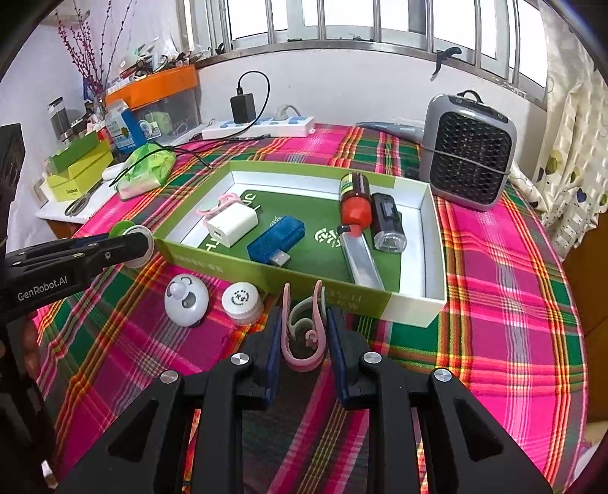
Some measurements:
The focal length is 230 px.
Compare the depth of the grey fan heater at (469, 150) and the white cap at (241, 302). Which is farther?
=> The grey fan heater lies farther out.
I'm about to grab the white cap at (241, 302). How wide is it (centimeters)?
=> roughly 2.7 cm
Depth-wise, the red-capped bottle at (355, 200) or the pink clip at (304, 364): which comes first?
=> The pink clip is closer to the camera.
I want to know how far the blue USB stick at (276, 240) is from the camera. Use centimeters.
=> About 19.3 cm.
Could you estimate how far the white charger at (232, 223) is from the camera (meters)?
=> The white charger at (232, 223) sits about 0.203 m away.
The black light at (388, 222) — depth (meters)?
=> Around 0.191 m.
